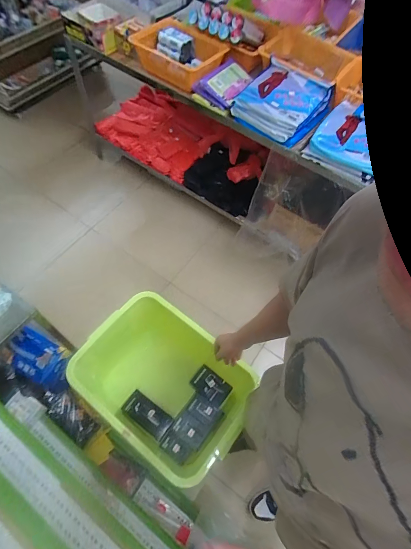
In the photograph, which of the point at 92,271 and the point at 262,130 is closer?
the point at 262,130

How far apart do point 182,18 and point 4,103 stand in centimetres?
127.4

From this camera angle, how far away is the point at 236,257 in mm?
1848

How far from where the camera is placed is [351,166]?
3.842 ft

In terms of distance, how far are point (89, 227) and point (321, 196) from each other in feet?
4.319

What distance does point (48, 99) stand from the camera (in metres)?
2.296

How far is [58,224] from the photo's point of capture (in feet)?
5.934

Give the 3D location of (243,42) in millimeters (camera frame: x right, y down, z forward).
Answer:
(153, -942, 1310)

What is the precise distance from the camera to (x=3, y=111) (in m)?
2.078

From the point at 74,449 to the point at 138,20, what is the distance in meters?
1.775

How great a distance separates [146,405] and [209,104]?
115.8cm

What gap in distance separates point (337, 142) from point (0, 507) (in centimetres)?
131.8

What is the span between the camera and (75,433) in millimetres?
1171

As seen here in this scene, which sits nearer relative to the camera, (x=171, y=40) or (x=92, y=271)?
(x=171, y=40)

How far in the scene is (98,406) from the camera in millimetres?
918

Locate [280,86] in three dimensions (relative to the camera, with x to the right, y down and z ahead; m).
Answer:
(0.288, -0.725, 1.242)

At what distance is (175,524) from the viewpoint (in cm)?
109.9

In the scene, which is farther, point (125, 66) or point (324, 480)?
point (125, 66)

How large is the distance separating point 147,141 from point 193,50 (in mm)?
550

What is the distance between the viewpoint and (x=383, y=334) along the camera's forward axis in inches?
11.51

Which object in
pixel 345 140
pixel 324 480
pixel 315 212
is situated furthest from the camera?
pixel 315 212

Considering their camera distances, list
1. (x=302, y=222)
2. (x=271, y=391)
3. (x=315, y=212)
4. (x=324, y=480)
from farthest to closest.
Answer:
1. (x=302, y=222)
2. (x=315, y=212)
3. (x=271, y=391)
4. (x=324, y=480)

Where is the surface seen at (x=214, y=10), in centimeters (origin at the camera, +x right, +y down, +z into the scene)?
(3.7, -106.2, 129.6)
